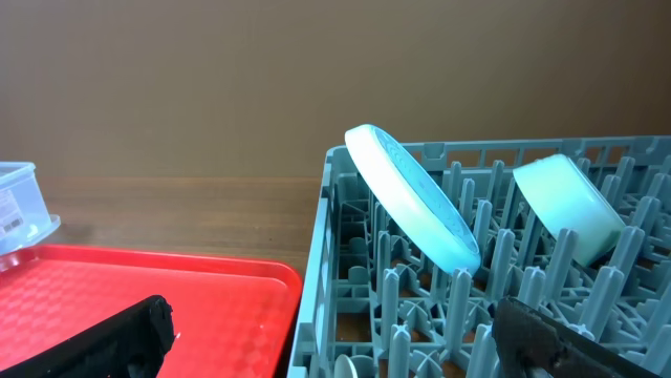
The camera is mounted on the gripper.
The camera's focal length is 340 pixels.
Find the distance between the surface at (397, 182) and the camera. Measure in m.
0.260 meters
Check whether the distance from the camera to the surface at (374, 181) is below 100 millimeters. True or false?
false
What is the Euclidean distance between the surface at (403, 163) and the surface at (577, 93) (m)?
0.411 meters
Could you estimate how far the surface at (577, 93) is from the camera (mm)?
539 millimeters
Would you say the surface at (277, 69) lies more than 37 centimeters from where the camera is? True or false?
true
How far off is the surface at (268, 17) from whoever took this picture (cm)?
53.9 centimeters
